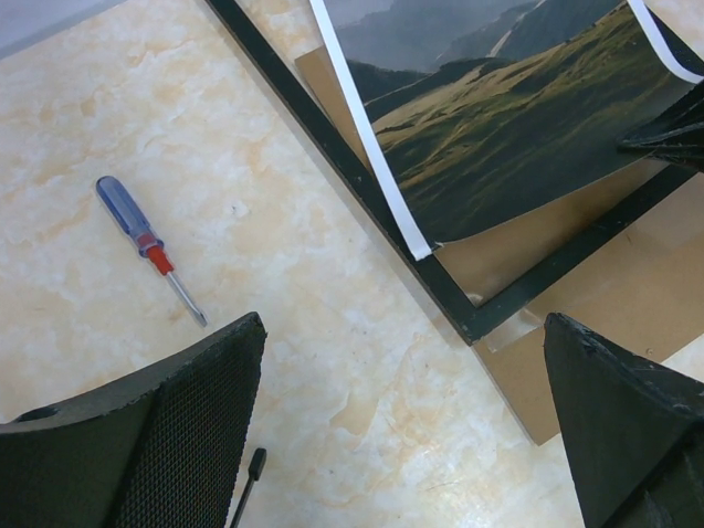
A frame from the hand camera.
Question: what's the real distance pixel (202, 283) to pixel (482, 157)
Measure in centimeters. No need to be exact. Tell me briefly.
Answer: Pixel (202, 283) and pixel (482, 157) sit about 26 centimeters from each other.

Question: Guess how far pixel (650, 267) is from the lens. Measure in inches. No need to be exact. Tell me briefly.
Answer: Pixel (650, 267) is at a depth of 15 inches.

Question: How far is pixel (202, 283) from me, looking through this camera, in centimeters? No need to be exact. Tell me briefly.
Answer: Measured from the camera, pixel (202, 283) is 42 centimeters away.

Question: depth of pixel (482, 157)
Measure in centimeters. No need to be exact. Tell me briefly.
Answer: Pixel (482, 157) has a depth from the camera of 41 centimeters.

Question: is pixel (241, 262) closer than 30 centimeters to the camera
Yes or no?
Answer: no

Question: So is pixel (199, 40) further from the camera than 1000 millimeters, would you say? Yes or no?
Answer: no

